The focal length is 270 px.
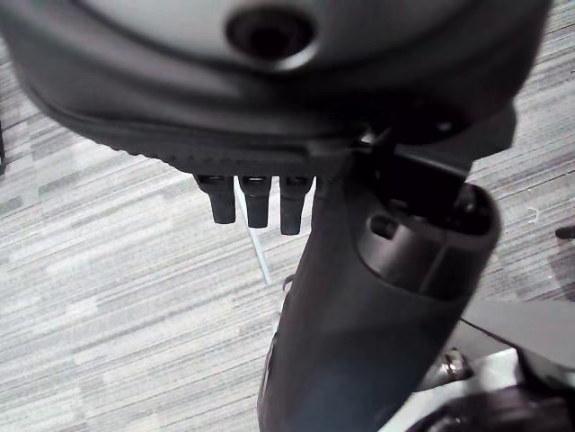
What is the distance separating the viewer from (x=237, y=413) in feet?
1.895

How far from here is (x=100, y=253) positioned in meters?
0.672

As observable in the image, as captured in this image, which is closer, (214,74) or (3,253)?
(214,74)

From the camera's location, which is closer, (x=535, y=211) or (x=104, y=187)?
(x=535, y=211)

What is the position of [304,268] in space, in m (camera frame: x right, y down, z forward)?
(0.006, 0.015, 0.091)

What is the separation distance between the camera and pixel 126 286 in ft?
2.135

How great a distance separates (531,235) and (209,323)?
0.698 m

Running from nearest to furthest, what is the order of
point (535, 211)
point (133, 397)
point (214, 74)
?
point (214, 74), point (535, 211), point (133, 397)

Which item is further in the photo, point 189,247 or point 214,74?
point 189,247

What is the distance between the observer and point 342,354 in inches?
2.90

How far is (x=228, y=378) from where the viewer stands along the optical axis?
1.940 feet

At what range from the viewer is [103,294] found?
654 mm

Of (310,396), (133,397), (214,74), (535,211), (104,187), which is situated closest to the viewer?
(214,74)

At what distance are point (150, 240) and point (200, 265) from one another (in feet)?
0.473

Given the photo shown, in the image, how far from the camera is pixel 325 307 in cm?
7.4

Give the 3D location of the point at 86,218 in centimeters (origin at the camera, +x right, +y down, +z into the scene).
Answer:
(-51.1, -1.9, 69.1)

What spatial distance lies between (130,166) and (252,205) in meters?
0.690

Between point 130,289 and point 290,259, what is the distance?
0.391 meters

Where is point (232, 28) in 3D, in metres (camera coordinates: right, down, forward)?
(-0.008, -0.028, 0.039)

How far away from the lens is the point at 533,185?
54.7 cm

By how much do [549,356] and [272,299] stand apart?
1.857 feet

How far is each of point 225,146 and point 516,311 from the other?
0.379 ft

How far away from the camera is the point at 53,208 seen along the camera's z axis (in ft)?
2.319
